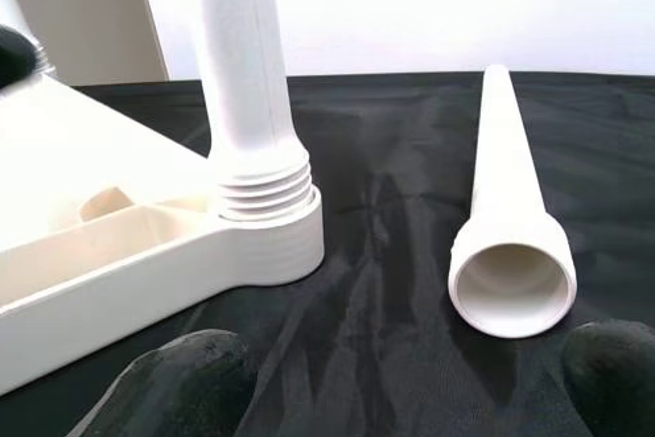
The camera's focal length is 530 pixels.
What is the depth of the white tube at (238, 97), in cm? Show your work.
Actual size ≈ 3.5 cm
Endpoints: (206, 104), (286, 88)
Apparent size = √((286 − 206)² + (104 − 88)²) = 82 px
Distance from the camera = focal length × actual size / apparent size = 530 × 3.5 / 82 = 22.6 cm
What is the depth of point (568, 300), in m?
0.22
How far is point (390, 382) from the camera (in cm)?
21.3
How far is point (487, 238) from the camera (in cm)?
22.1
